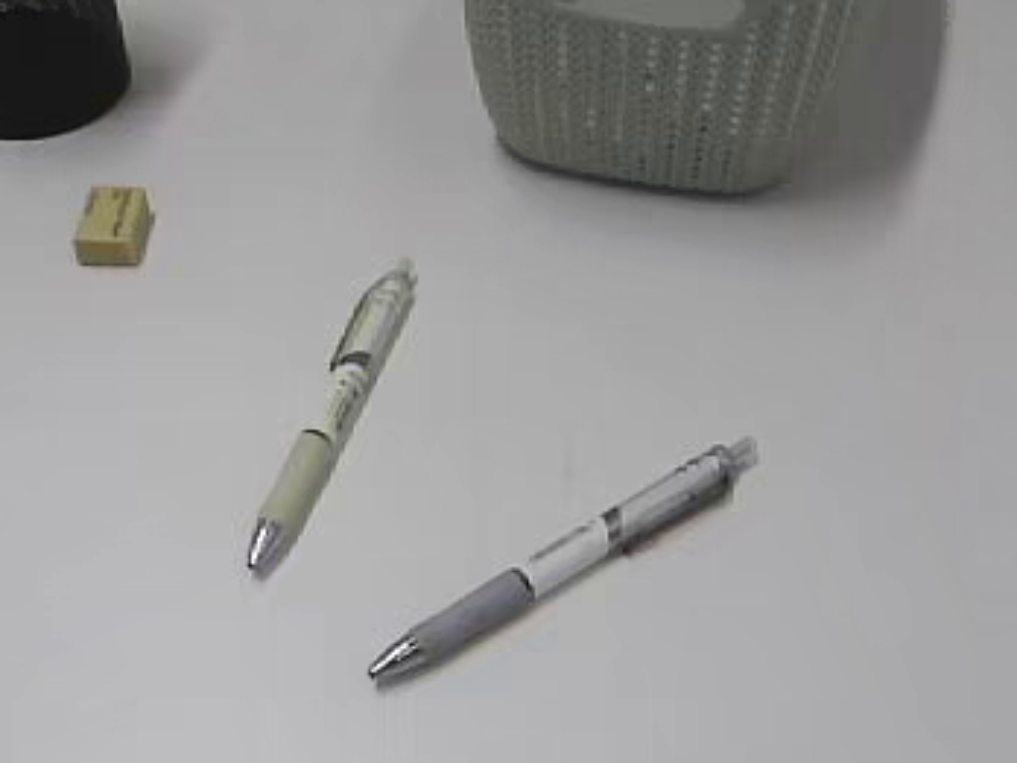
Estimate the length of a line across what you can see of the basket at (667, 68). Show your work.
Actual span ≈ 12.4 cm
Opposite edges: (477, 71), (837, 71)
Span in pixels = 837 − 477 = 360 px
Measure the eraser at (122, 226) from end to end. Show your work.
Actual span ≈ 2.6 cm
Opposite edges: (80, 226), (153, 226)
Span in pixels = 153 − 80 = 73 px
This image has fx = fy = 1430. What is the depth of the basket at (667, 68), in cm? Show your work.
Distance from the camera = focal length × actual span ÷ span in pixels = 1430 × 12.4 ÷ 360 = 49.3 cm
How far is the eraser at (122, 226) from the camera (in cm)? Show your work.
Distance from the camera = focal length × actual span ÷ span in pixels = 1430 × 2.6 ÷ 73 = 50.9 cm
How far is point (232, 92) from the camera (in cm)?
57.9
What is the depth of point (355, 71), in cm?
58.5
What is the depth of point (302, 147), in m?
0.55
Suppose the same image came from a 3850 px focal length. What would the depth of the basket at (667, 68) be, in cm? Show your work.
Distance from the camera = focal length × actual span ÷ span in pixels = 3850 × 12.4 ÷ 360 = 132.6 cm
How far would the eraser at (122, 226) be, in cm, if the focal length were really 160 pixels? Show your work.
Distance from the camera = focal length × actual span ÷ span in pixels = 160 × 2.6 ÷ 73 = 5.7 cm
